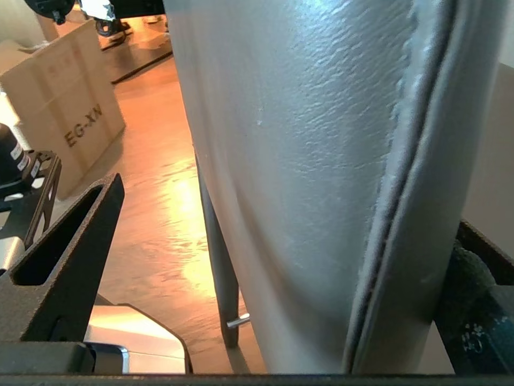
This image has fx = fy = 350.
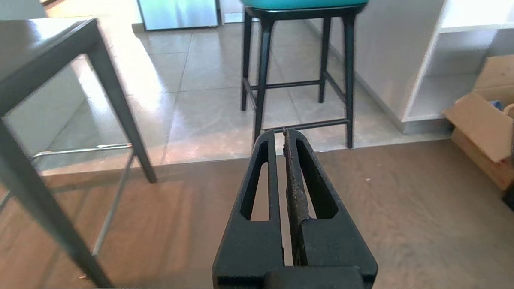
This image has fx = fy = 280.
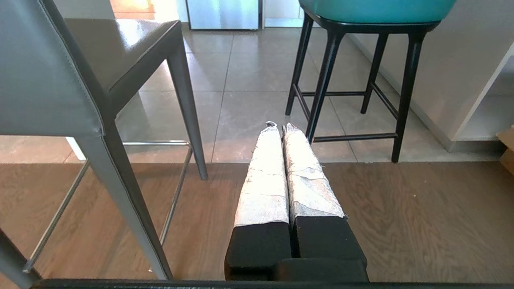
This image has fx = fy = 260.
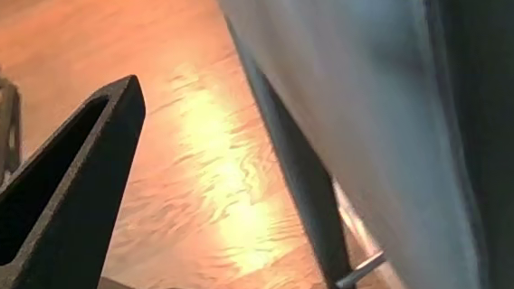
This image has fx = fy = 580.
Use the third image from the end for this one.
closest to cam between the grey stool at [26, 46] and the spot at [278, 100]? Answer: grey stool at [26, 46]
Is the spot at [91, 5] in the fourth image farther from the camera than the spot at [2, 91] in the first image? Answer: yes
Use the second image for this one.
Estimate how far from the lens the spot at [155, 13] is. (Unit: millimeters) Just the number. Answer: 2258
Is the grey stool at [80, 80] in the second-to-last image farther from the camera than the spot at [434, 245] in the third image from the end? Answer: no
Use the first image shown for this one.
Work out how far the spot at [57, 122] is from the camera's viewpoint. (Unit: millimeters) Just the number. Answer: 1138
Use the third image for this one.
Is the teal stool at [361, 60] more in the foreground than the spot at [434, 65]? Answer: no
